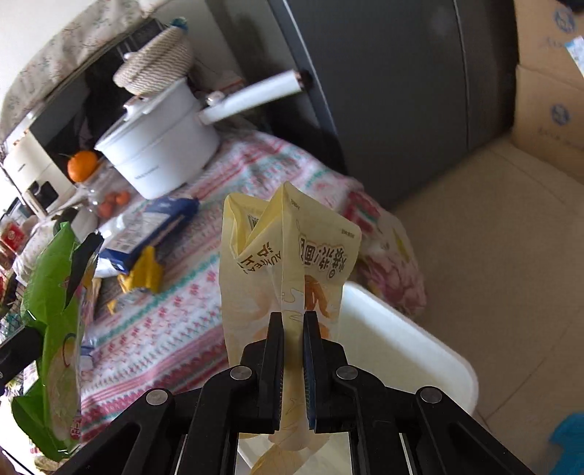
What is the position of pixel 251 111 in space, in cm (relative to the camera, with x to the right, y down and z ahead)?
(-12.6, -41.3, 75.6)

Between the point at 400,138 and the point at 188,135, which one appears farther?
the point at 400,138

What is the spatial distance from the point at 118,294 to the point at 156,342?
0.163m

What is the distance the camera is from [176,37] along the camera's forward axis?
0.380 meters

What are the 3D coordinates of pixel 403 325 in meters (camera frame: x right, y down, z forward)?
(0.114, 0.081, 0.256)

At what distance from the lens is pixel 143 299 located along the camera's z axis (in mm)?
355

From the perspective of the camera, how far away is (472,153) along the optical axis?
0.705 metres

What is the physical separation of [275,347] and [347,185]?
258 millimetres

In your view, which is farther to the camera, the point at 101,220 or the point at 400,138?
the point at 101,220

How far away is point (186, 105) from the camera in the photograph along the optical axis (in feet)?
1.439

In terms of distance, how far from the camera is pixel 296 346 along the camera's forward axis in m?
0.090

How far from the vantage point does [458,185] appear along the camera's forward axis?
0.655 m

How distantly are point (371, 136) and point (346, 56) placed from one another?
17.5cm

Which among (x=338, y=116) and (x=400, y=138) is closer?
(x=338, y=116)

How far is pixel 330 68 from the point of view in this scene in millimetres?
387

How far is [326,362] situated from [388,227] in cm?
33.5

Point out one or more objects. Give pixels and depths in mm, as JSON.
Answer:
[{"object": "yellow pouch", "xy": [292, 252], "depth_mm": 94}]

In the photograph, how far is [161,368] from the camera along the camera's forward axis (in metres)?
0.266
